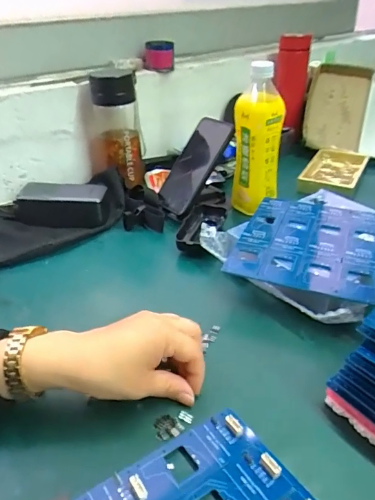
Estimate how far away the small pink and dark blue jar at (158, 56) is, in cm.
70.6
